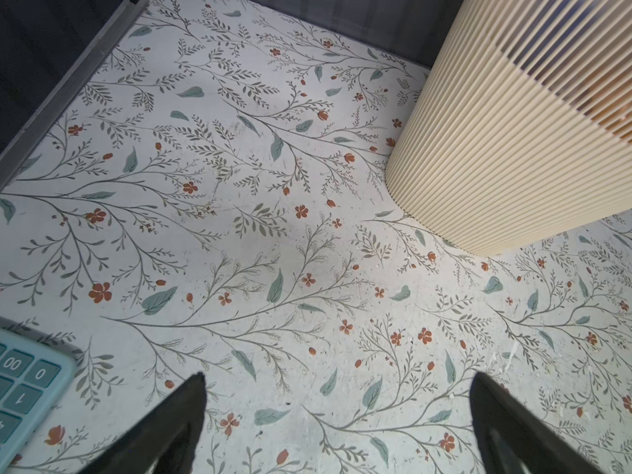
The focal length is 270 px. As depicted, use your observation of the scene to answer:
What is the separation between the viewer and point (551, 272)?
0.350 metres

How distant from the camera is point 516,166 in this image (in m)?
0.199

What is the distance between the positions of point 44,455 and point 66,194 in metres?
0.214

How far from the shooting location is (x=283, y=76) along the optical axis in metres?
0.400

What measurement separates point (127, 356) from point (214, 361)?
0.073 metres

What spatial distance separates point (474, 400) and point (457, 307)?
0.253 m

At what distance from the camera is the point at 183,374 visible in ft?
0.821

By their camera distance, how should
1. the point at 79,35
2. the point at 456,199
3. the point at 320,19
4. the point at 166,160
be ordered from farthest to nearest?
the point at 320,19
the point at 79,35
the point at 166,160
the point at 456,199

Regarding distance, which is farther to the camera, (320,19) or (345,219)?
(320,19)

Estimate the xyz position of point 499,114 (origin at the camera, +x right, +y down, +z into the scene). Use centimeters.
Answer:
(13.3, -8.2, 18.2)

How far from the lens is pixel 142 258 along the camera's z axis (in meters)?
0.281

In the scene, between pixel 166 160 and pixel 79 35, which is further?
pixel 79 35

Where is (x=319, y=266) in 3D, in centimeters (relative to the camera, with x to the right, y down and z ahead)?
(0.6, 3.2, 30.4)

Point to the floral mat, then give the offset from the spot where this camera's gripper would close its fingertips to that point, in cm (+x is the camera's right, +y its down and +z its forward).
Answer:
(269, 229), offset (-5.8, -5.9, 21.8)

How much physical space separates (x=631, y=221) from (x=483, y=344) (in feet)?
1.273

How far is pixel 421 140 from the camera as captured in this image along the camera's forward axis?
10.05 inches

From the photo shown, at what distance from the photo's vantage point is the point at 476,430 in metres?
0.085

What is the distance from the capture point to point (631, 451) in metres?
0.278
